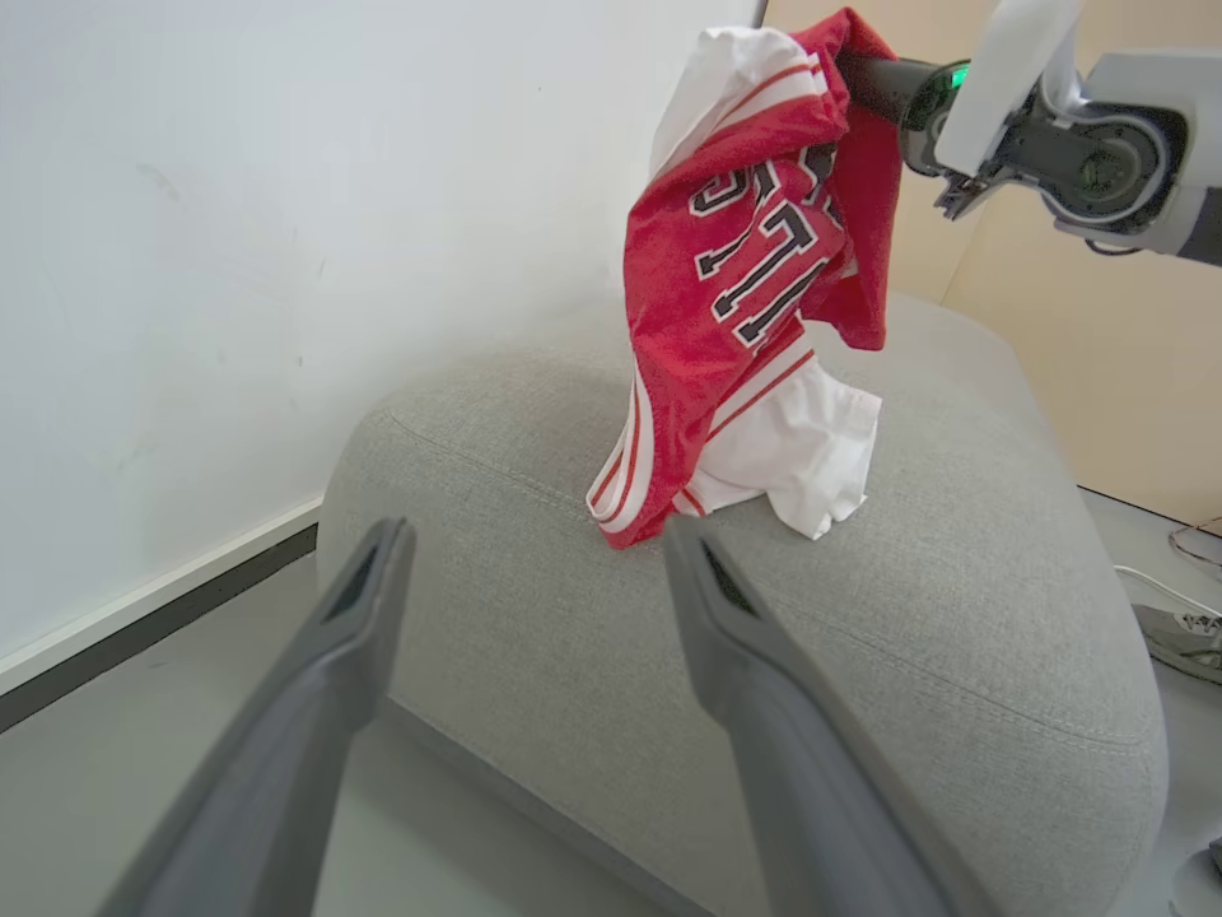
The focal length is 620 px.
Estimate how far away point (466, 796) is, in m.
0.554
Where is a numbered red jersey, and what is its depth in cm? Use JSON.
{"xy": [752, 255], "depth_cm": 30.2}
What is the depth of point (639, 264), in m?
0.319
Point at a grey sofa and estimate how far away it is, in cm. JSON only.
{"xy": [918, 610], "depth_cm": 33.1}
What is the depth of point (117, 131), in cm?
42.7
